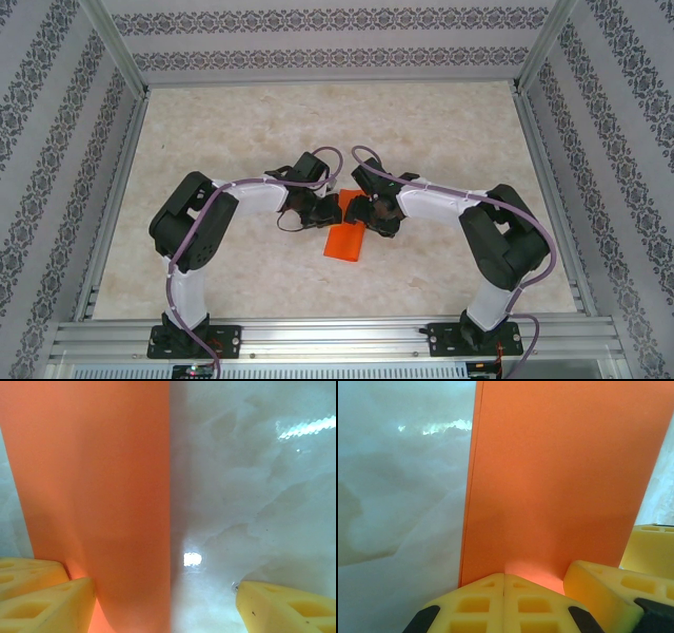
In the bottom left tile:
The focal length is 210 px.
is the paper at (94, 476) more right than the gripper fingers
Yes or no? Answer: no
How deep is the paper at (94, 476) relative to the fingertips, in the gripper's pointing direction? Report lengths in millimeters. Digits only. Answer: 10
